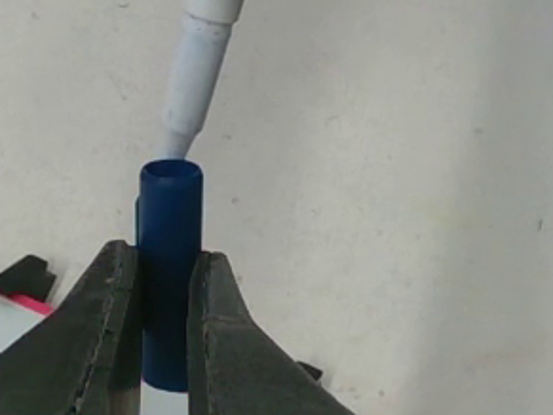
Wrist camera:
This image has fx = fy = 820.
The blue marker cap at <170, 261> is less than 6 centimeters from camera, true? no
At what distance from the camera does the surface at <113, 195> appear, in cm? 44.8
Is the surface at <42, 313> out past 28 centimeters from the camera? yes
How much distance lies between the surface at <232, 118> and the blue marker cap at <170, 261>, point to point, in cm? 32.1
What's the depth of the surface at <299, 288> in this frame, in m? 0.415
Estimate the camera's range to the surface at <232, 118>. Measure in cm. 45.6
